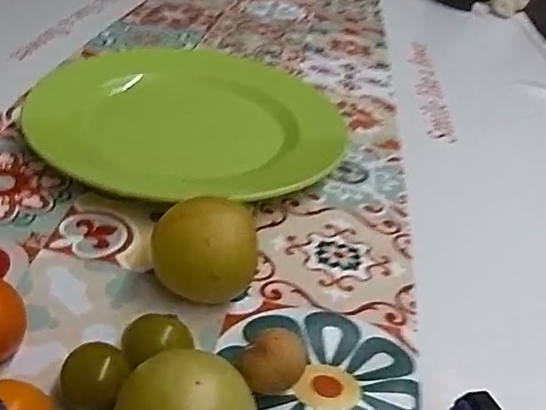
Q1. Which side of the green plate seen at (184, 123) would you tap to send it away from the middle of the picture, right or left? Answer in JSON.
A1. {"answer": "right"}

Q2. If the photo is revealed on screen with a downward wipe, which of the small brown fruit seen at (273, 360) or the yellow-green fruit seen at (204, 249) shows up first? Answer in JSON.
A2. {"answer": "the yellow-green fruit"}

